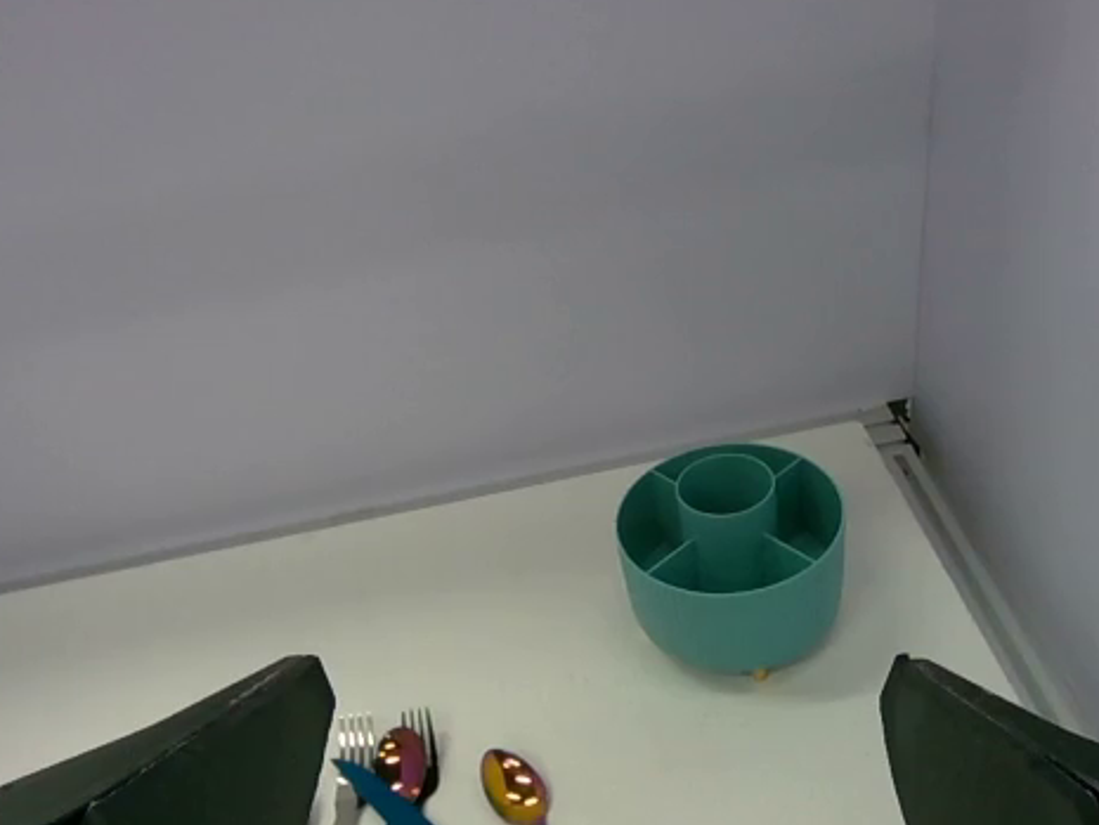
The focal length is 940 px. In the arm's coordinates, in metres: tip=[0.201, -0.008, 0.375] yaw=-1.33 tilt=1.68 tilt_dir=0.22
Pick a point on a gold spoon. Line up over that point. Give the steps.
Gold spoon: pixel (516, 788)
Where the gripper would land: below the image
Gap right in the image ≈ -0.116 m
Gap up in the image ≈ 0.221 m
Image right, in the arm's axes = (cos(yaw), sin(yaw)) = (cos(-1.33), sin(-1.33)) = (0.238, -0.971)
Image up, in the arm's axes = (-sin(yaw), cos(yaw)) = (0.971, 0.238)
Move = gap right × image right + gap up × image up = -0.116 × (0.238, -0.971) + 0.221 × (0.971, 0.238) = (0.187, 0.165) m
Goal = tip + move = (0.201, -0.008) + (0.187, 0.165) = (0.388, 0.157) m
Length of the move = √(0.187² + 0.165²) = 0.249 m
Lined up to begin with (within 0.02 m)? 0.249 ≥ 0.02, so no
